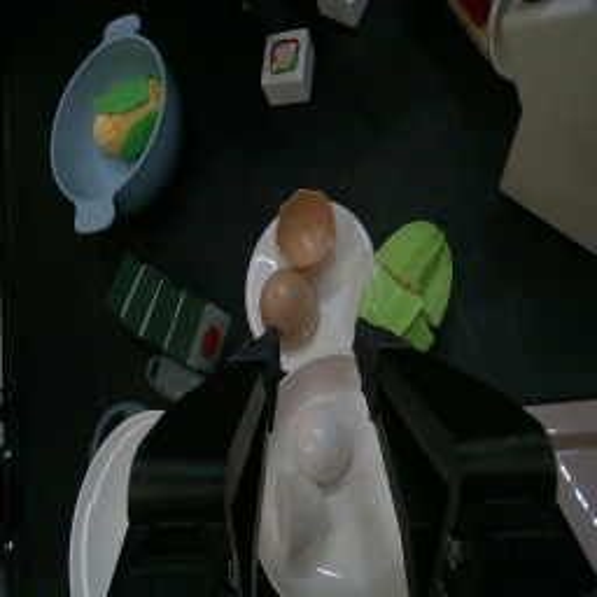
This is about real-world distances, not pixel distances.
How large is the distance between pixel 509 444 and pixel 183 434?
0.066 m

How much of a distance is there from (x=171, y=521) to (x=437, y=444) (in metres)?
0.056

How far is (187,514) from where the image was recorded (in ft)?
0.229

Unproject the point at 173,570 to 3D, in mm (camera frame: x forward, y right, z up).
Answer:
(65, -23, -37)

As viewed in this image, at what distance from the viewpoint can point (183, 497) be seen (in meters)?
0.070

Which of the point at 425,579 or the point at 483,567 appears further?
the point at 425,579

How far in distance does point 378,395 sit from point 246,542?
0.177 feet

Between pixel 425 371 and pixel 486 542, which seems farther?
pixel 425 371

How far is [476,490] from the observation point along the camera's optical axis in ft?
0.231

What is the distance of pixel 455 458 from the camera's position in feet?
0.234

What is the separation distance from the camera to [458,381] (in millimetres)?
93

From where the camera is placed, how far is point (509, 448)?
0.234 ft

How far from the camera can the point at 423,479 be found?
0.107 m

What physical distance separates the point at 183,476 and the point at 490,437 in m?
0.061

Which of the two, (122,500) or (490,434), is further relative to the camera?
(122,500)

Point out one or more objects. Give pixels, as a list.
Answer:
- brown shell (306, 225)
- white plate (325, 327)

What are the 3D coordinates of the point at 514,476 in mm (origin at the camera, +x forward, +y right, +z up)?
(70, 42, -26)

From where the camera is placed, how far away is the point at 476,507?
71 mm
